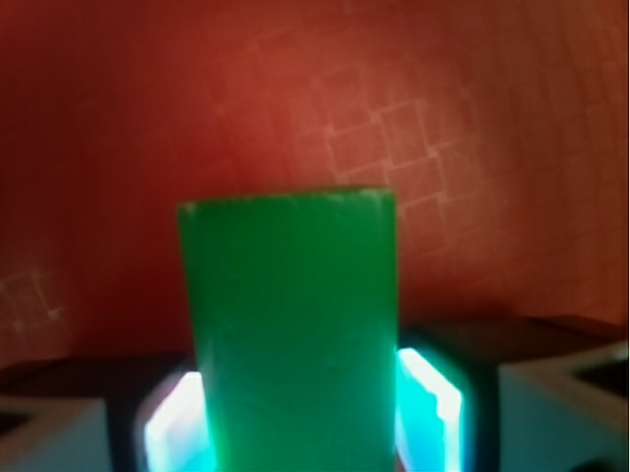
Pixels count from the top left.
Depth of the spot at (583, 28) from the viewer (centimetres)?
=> 5.1 centimetres
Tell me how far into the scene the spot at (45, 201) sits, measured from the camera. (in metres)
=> 0.050 metres
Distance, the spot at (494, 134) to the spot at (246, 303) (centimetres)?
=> 4.9 centimetres
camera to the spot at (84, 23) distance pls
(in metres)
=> 0.045 metres
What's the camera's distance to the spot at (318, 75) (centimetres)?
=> 5.0 centimetres
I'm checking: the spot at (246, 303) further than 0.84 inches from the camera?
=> yes
